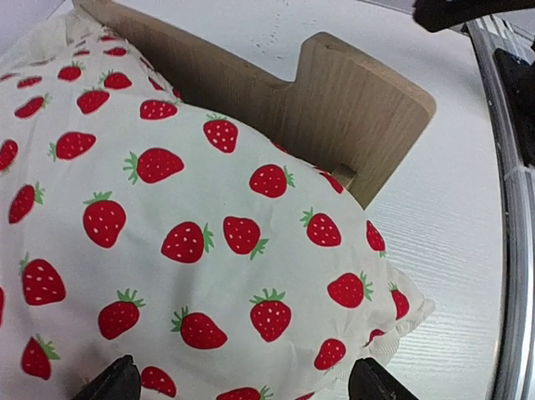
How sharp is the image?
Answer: Slightly soft and a bit grainy
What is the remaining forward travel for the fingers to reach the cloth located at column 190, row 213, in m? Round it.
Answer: 0.04 m
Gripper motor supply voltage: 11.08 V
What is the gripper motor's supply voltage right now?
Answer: 11.08 V
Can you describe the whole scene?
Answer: A white cloth printed with red strawberries is draped across much of the view, partly covering a brown wooden piece with a notched edge. They are on a white surface, with a metallic strip running along the right side. Dark parts, probably of the gripper, show at the bottom edge.
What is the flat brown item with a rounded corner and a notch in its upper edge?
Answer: A wooden panel
